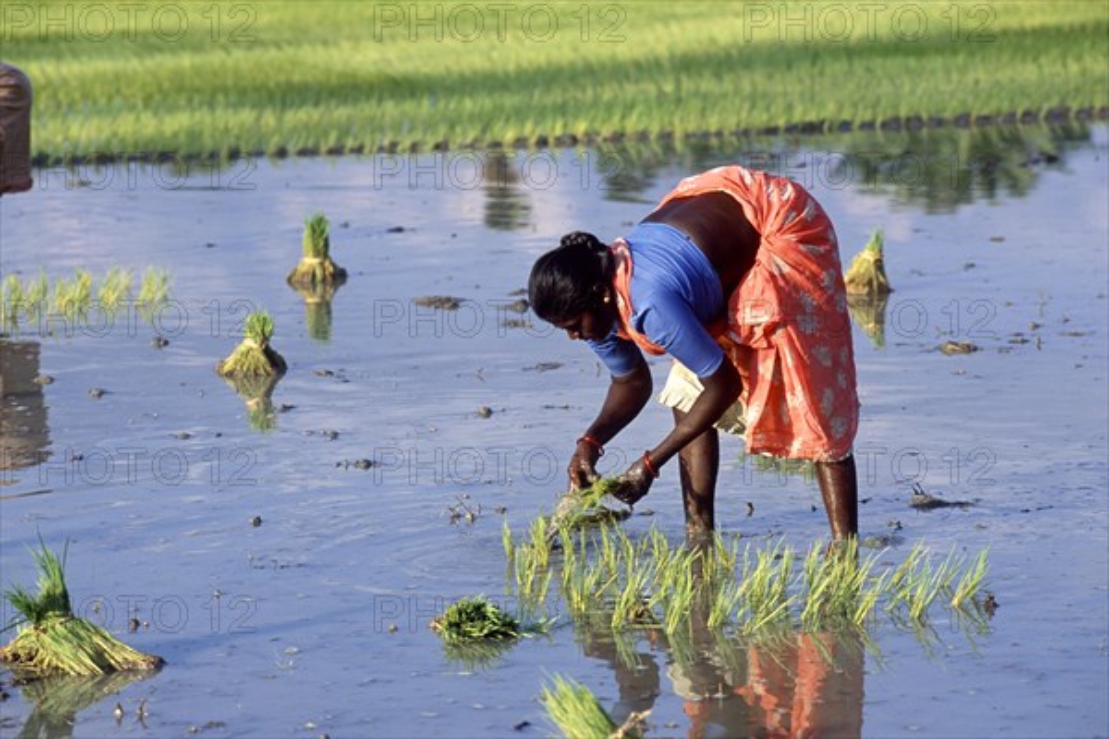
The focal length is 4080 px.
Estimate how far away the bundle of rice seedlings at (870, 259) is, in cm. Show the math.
Edge pixels: (876, 229), (876, 296)
True span ≈ 38.8 cm
Apparent span = 296 - 229 = 67 px
Depth = focal length × true span / apparent span = 4080 × 38.8 / 67 = 2362.7 cm
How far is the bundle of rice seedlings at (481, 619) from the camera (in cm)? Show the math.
Edge pixels: (430, 627), (518, 621)
True span ≈ 27.3 cm
Apparent span = √((518 - 430)² + (627 - 621)²) = 88 px
Depth = focal length × true span / apparent span = 4080 × 27.3 / 88 = 1265.7 cm
